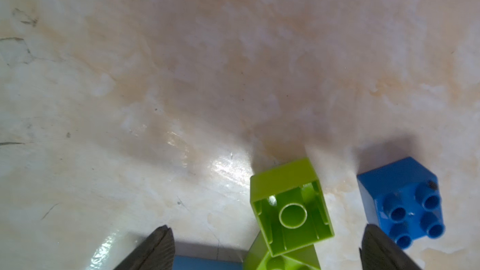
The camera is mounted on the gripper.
Seen from the camera, the lime brick seen at x=292, y=209 lies at a depth of 111 millimetres.
In this image, the depth of the small blue brick seen at x=402, y=201 is roughly 111 millimetres.
The real-world width of the small blue brick seen at x=402, y=201 is close to 30 millimetres.
